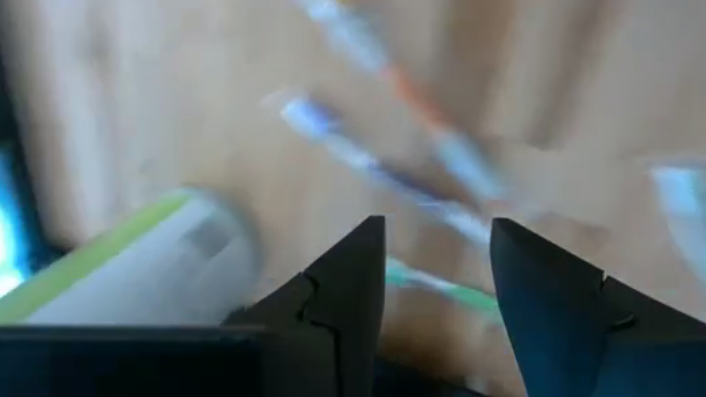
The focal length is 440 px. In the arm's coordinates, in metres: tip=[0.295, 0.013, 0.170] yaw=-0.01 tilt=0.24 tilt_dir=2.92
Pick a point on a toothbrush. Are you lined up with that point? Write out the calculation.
Toothbrush: pixel (355, 41)
Spot straight below the gripper: (481, 120)
Offset right in the image ≈ -0.076 m
Offset up in the image ≈ 0.047 m
Image right, in the arm's axes = (cos(yaw), sin(yaw)) = (cos(-0.01), sin(-0.01)) = (1.000, -0.010)
Image up, in the arm's axes = (-sin(yaw), cos(yaw)) = (0.010, 1.000)
Move = offset right × image right + offset up × image up = -0.076 × (1.000, -0.010) + 0.047 × (0.010, 1.000) = (-0.076, 0.048) m
Target = tip + move = (0.295, 0.013) + (-0.076, 0.048) = (0.219, 0.061) m
Length of the move = √((-0.076)² + 0.048²) = 0.090 m
Lined up (within 0.02 m)? 0.090 ≥ 0.02, so no
